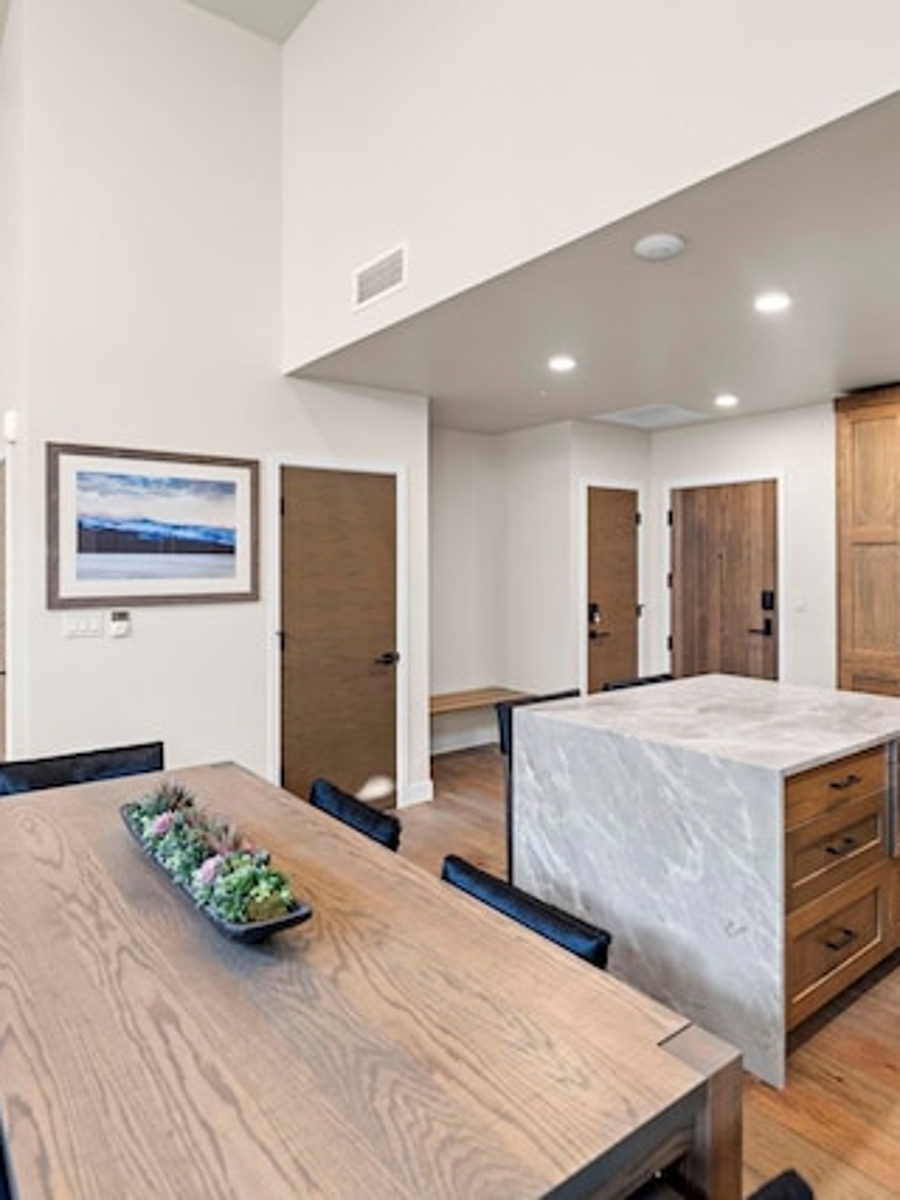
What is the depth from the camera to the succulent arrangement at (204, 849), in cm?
159.5
